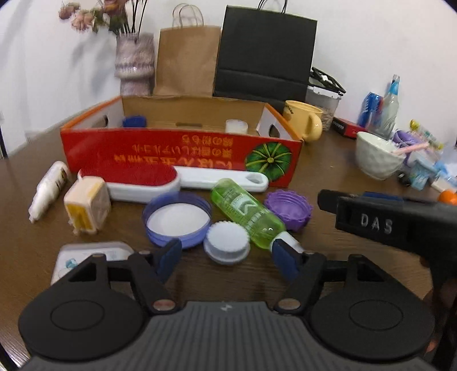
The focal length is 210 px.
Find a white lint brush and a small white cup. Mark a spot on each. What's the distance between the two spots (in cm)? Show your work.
White lint brush: pixel (160, 180), depth ≈ 22.2 cm
Small white cup: pixel (236, 125), depth ≈ 41.3 cm
Difference across the image ≈ 14.8 cm
Depth difference = 41.3 − 22.2 = 19.1 cm
Straight-line distance = √(difference across the image² + depth difference²) = √(14.8² + 19.1²) = 24.2 cm
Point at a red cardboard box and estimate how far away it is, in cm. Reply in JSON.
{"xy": [171, 151], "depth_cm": 24.6}
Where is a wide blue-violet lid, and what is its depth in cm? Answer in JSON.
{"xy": [177, 218], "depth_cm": 21.1}
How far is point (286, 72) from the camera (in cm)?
49.2
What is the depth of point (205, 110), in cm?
43.3
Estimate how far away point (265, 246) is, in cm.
18.5
